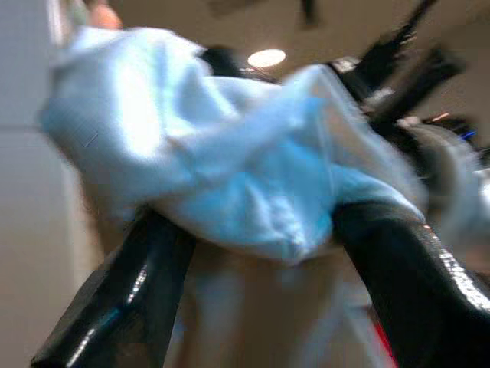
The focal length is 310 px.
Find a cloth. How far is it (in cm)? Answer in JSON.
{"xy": [249, 162], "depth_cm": 7.2}
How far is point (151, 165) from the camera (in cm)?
6.2
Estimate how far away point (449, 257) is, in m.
0.062
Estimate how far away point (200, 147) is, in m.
0.067
